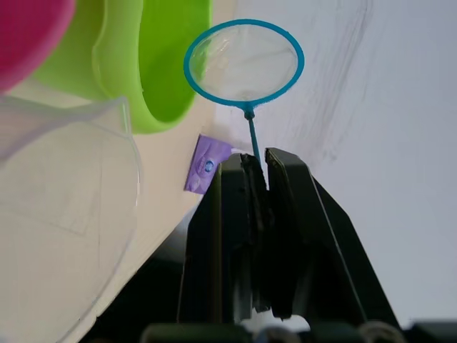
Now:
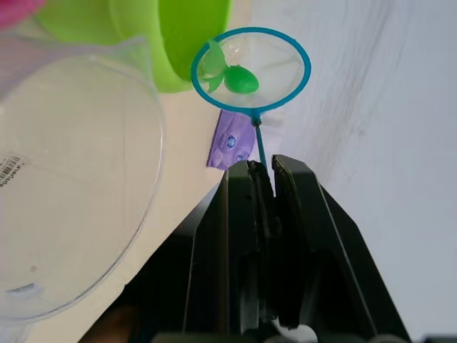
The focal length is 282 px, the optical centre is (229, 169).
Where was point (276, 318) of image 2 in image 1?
moved
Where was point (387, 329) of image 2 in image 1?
on the gripper
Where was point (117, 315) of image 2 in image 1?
on the gripper
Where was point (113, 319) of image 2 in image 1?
on the gripper
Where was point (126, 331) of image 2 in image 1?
on the gripper
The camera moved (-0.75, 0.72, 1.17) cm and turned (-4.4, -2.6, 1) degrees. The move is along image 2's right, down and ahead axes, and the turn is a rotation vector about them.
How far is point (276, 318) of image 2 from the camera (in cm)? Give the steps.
Match in image 1: it moved, so can't triangulate
Depth ≈ 7.4 cm
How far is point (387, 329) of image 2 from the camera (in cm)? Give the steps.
Match in image 1: it moves with the camera, so can't triangulate
Depth ≈ 5.7 cm
